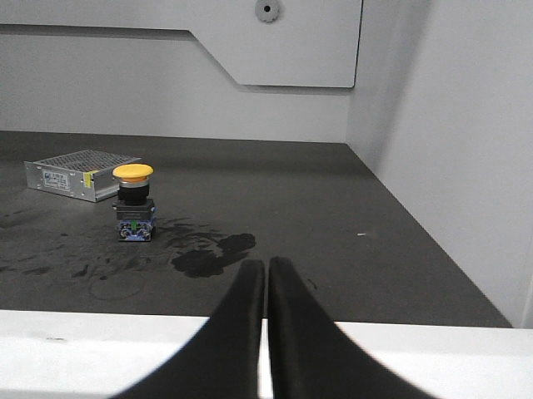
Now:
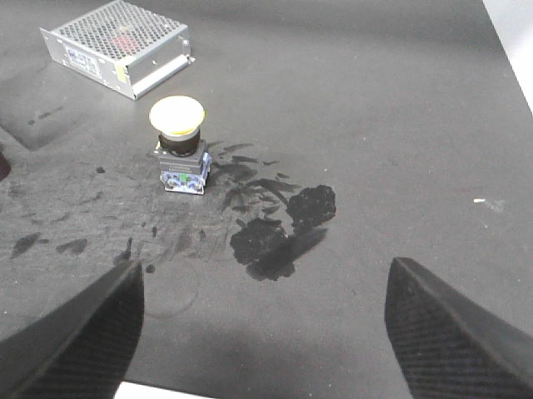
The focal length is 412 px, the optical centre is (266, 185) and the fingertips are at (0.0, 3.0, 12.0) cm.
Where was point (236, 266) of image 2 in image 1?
[176, 272]
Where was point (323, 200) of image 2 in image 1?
[246, 240]
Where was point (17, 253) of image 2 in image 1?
out of view
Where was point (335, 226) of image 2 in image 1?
[255, 250]
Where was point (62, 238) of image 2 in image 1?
[28, 267]
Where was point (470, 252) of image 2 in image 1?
[357, 256]
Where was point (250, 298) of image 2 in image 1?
[186, 286]
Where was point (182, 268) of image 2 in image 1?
[131, 276]
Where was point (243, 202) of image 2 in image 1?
[182, 243]
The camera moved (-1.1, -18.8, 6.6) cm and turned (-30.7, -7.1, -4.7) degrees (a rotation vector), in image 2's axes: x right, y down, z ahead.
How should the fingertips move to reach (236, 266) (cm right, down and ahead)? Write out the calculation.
Same point in image 1: (176, 272)
Lens distortion: small
Corrected for the turn = (176, 272) rotated by (30.7, 7.1, 4.7) degrees = (230, 40)
Disparity in y = 40 - 266 = -226 px
Pixels from centre = 40 - 185 = -145 px
Depth = (focal length * move down - pixels from centre * move ahead) / disparity = (412 * (-18.8) - (-145) * 6.6) / (-226) = (-7745.6 - (-957)) / (-226) = -6788.6 / (-226) = 30.0 cm
Right of the camera = (x - centre x) * depth / focal length = (236 - 266) * 30.0 / 412 = -2.2 cm
Down from the camera = (y - centre y) * depth / focal length = (266 - 185) * 30.0 / 412 = 5.9 cm
From the fingertips = (right, down, depth) - fingertips = (-2.2, 5.9, 30.0) - (0.0, 3.0, 12.0) = (-2.2, 2.9, 18.0) cm
Between the fingers? no
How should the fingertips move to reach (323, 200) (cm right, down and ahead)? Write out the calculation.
Same point in image 1: (246, 240)
Lens distortion: small
Corrected for the turn = (246, 240) rotated by (30.7, 7.1, 4.7) degrees = (304, 9)
Disparity in y = 9 - 200 = -191 px
Pixels from centre = 9 - 185 = -176 px
Depth = (focal length * move down - pixels from centre * move ahead) / disparity = (412 * (-18.8) - (-176) * 6.6) / (-191) = (-7745.6 - (-1161.6)) / (-191) = -6584 / (-191) = 34.5 cm
Right of the camera = (x - centre x) * depth / focal length = (323 - 266) * 34.5 / 412 = 4.8 cm
Down from the camera = (y - centre y) * depth / focal length = (200 - 185) * 34.5 / 412 = 1.3 cm
From the fingertips = (right, down, depth) - fingertips = (4.8, 1.3, 34.5) - (0.0, 3.0, 12.0) = (4.8, -1.7, 22.5) cm
Between the fingers? no
